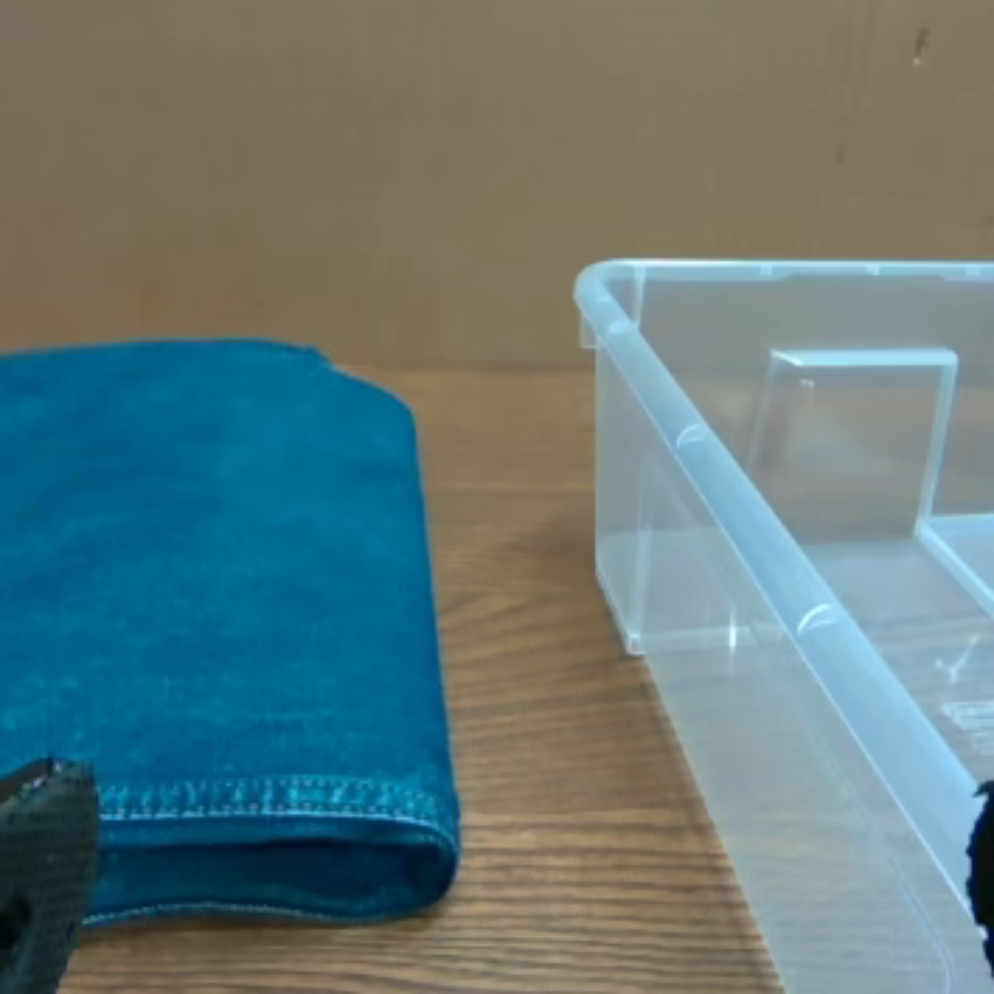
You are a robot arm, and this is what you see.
Does reaching the blue cloth at (108,582) mean moving the hand left or right? left
In a straight line, how far is the container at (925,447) from the fingertips? No need to be exact. 394 mm
Forward distance along the gripper's axis, fingertips to the blue cloth at (108,582)? No need to be exact. 187 mm
